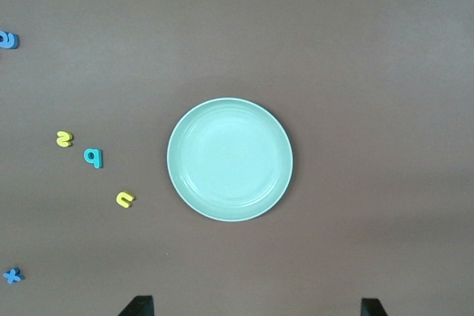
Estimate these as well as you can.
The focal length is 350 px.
**Question:** How far must the end effector move forward until its tips are level with the blue plate near (230,149)?
**Answer:** 419 mm

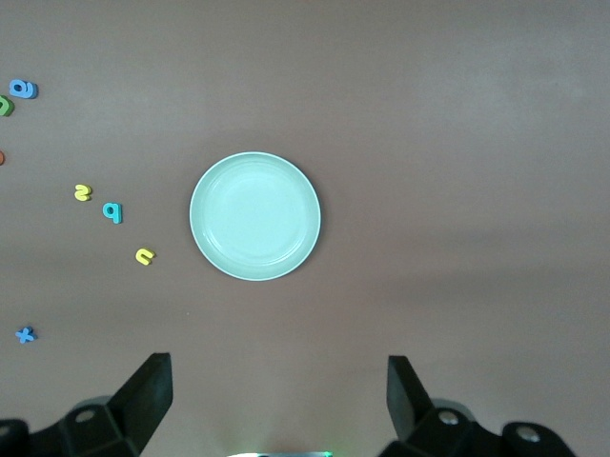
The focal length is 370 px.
**Question:** How far must the end effector move forward until its tips are level with the blue plate near (254,205)?
**Answer:** 420 mm

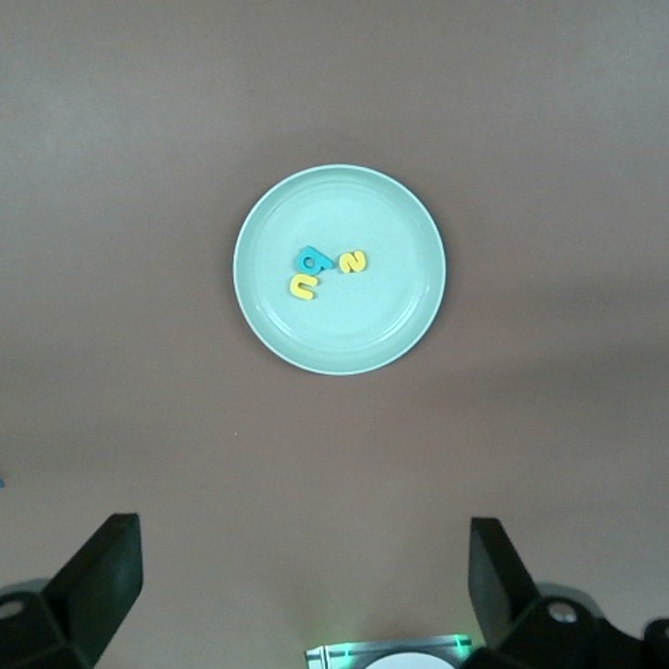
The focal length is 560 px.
**Question:** How far must the end effector move forward until its tips are level with the blue plate near (364,319)?
**Answer:** 397 mm

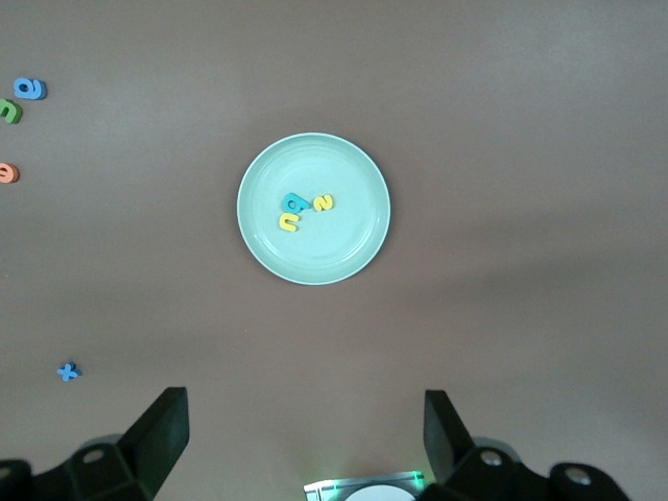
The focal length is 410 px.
**Question:** How far must the end effector move forward until its tips are level with the blue plate near (335,242)?
**Answer:** 396 mm

